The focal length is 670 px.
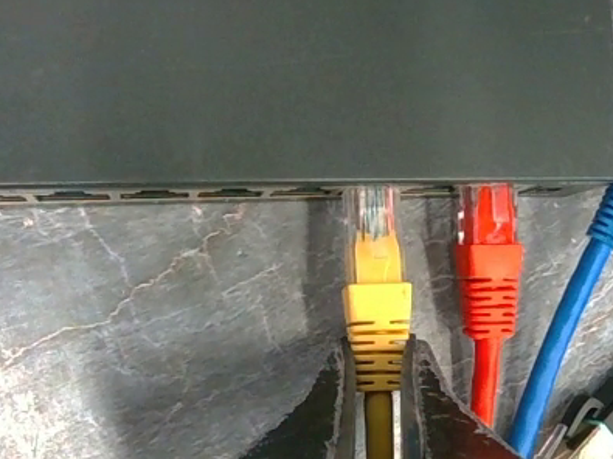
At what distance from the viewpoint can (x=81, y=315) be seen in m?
0.143

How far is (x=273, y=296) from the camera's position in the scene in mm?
151

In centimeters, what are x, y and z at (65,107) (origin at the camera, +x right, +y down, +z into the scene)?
(-4.1, -2.1, 12.3)

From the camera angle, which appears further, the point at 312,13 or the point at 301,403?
the point at 312,13

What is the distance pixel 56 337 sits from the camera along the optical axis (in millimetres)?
142

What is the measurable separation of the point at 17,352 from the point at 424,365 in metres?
0.081

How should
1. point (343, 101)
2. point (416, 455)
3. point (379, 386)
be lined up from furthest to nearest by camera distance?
point (343, 101)
point (379, 386)
point (416, 455)

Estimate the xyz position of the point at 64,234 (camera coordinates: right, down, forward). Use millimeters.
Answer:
(-49, 1, 144)

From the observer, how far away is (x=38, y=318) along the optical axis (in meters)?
0.141

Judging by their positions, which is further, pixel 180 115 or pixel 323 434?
pixel 180 115

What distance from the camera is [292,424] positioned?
0.097 meters

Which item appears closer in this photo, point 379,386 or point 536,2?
point 379,386

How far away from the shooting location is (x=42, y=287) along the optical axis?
5.60 inches

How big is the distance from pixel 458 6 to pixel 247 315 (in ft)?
0.263

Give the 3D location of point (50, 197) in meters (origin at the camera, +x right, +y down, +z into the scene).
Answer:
(-0.048, -0.006, 0.136)

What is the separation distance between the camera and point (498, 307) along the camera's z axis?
0.147 metres

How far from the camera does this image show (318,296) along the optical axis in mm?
153

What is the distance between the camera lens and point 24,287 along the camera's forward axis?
141mm

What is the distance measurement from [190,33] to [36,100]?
0.029 m

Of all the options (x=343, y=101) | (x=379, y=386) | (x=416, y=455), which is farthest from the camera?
(x=343, y=101)

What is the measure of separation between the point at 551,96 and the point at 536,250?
4.1cm

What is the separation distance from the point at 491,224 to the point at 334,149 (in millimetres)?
40

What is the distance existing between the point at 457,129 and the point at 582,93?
0.033m
